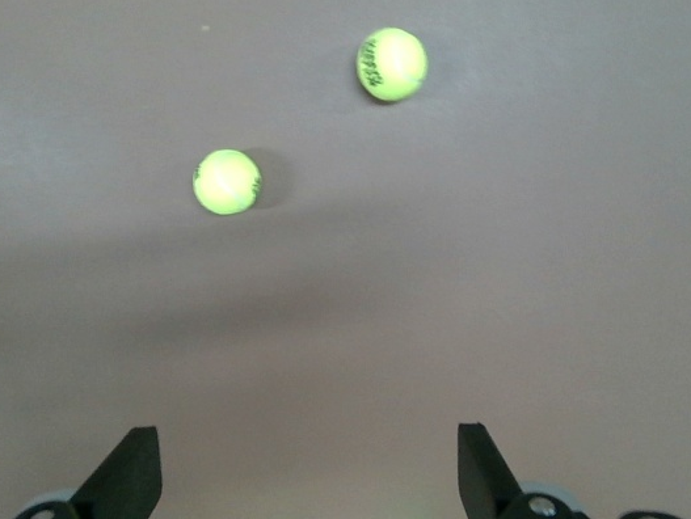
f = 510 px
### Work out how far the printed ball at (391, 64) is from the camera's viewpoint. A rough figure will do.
Its depth is about 48cm.

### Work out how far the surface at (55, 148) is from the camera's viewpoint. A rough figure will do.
Its depth is about 56cm.

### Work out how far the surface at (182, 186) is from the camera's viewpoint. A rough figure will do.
Its depth is about 57cm.

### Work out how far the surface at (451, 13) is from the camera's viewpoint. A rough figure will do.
Its depth is about 52cm.

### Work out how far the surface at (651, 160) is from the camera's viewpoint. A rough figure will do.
Its depth is about 56cm.

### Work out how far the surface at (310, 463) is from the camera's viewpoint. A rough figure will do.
Its depth is about 65cm.

